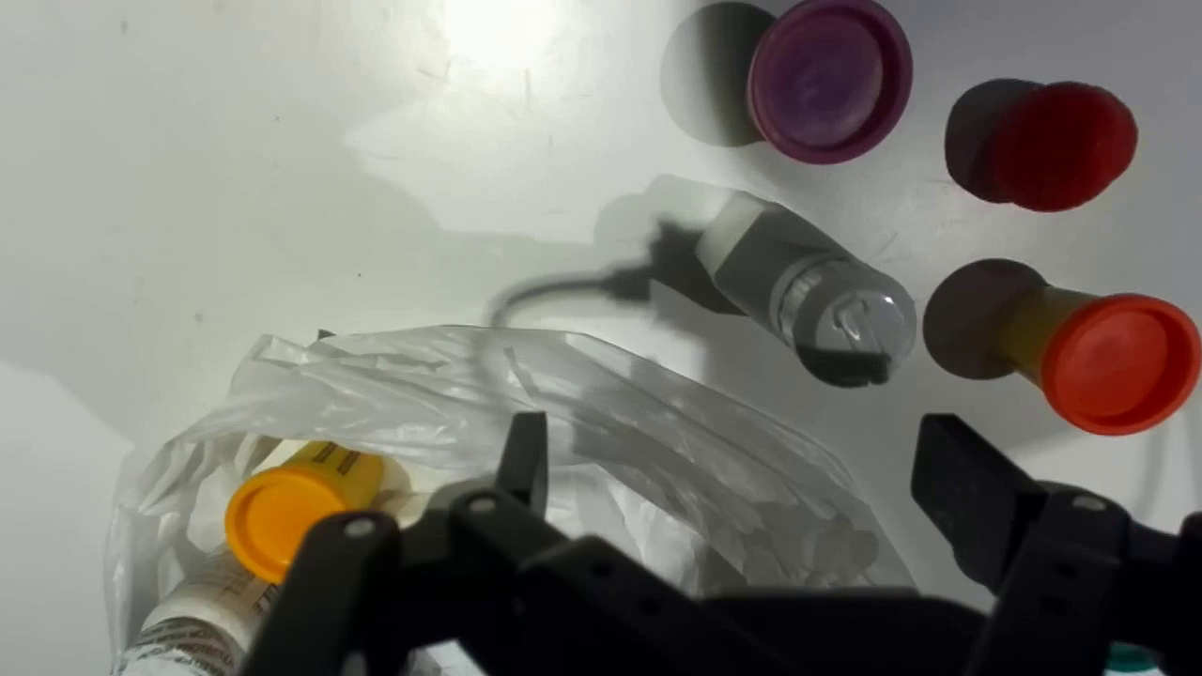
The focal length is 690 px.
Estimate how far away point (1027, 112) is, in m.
0.24
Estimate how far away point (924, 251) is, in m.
0.29
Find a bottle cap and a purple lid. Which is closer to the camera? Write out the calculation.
Bottle cap: pixel (856, 314), depth ≈ 17.8 cm
Purple lid: pixel (832, 81), depth ≈ 22.0 cm
Comparison: 17.8 < 22.0
Closer: bottle cap
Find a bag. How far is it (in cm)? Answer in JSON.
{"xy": [394, 400], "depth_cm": 25.8}
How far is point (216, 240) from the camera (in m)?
0.29
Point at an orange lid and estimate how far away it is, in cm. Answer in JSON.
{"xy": [1122, 365], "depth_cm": 24.6}
